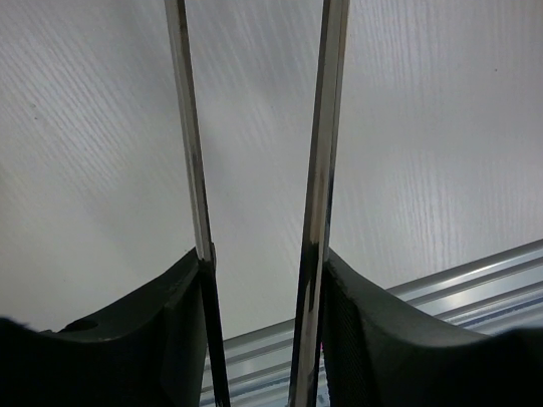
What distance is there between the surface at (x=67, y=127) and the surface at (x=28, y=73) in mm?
about 30mm
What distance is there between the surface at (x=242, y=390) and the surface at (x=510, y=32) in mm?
about 335mm
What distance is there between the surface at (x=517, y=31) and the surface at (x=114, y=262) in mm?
about 265mm
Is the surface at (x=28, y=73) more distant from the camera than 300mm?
no
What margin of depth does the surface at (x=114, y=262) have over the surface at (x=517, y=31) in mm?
about 53mm
